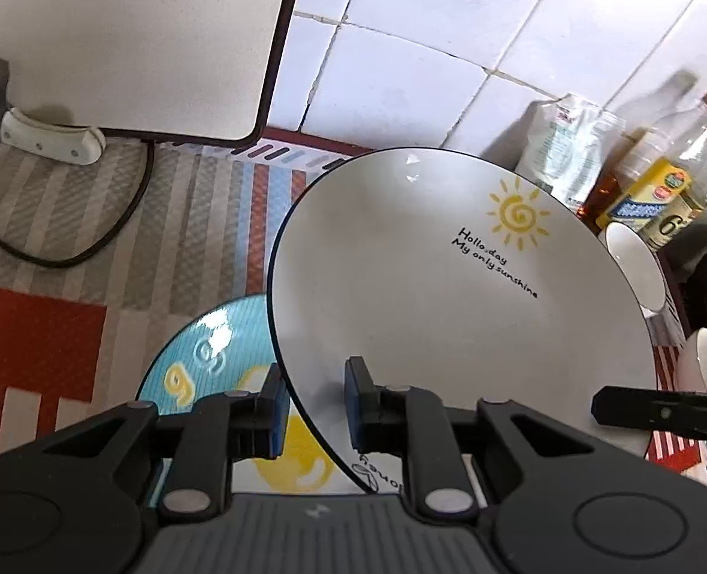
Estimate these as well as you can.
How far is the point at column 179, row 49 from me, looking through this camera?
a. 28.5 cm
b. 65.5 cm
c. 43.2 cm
a
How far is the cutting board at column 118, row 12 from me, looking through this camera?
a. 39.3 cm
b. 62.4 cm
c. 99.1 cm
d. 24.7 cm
d
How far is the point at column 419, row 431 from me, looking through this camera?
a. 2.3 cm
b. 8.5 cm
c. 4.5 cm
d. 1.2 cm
b
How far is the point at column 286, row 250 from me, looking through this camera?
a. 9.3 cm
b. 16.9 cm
b
